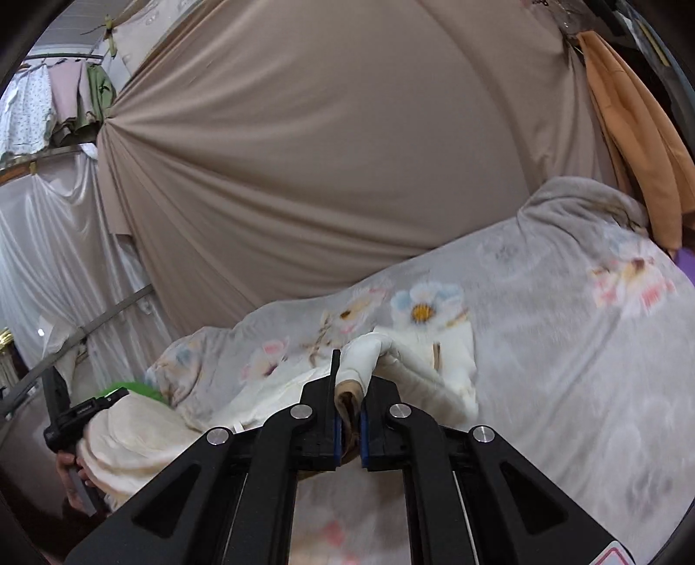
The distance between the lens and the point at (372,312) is 66.2 cm.
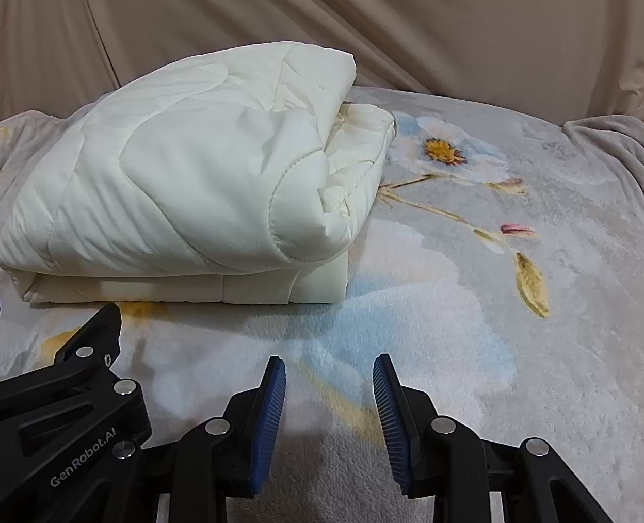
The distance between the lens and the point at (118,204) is 11.3 cm.
